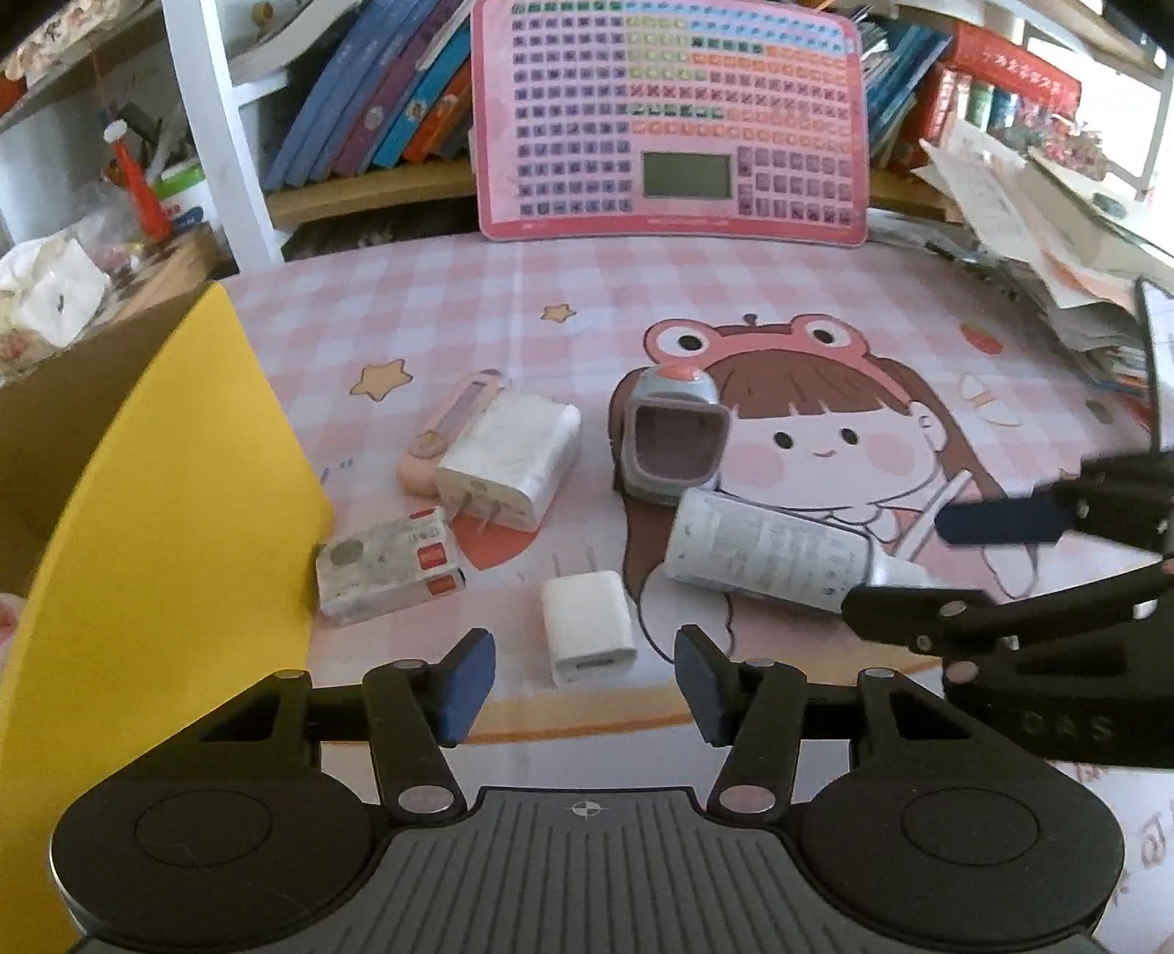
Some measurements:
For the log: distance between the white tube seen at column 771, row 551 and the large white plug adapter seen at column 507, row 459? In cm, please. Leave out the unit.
10.2
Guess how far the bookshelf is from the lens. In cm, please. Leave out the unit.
37.8
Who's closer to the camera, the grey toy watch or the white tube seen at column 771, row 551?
white tube
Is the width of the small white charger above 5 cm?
No
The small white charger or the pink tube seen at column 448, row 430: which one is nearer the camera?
small white charger
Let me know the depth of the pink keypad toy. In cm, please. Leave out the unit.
33.7
